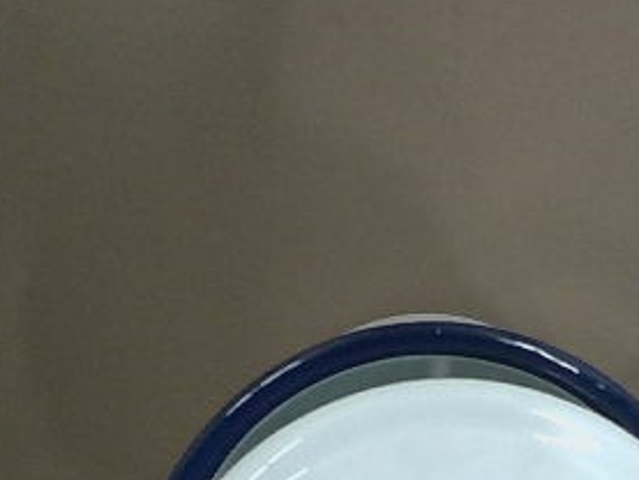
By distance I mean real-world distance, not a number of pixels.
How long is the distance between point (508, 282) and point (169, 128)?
10.5cm

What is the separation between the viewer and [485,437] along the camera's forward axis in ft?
0.56

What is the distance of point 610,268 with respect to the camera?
296 mm

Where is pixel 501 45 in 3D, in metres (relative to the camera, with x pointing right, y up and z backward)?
(0.051, 0.055, -0.297)

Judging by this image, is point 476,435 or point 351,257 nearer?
point 476,435

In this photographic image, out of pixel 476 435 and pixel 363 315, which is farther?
pixel 363 315

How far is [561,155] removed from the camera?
0.972 ft

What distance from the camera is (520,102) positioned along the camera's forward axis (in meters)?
0.30

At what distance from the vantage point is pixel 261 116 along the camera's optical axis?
0.994 feet

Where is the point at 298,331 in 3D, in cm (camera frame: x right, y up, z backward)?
(-0.6, -2.5, -30.3)

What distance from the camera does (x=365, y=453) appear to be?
17.4 cm

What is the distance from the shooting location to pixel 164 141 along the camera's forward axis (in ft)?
1.00

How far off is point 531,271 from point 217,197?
9.0 centimetres

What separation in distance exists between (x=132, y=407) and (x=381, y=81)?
11.5cm

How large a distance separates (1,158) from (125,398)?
0.08 metres

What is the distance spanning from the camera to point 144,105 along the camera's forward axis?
306 millimetres

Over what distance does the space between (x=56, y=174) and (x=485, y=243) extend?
12.2 centimetres

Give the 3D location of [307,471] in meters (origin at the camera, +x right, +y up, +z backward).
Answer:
(-0.002, -0.037, -0.175)

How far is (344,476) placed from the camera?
0.570ft

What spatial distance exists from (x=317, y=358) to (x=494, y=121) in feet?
0.34
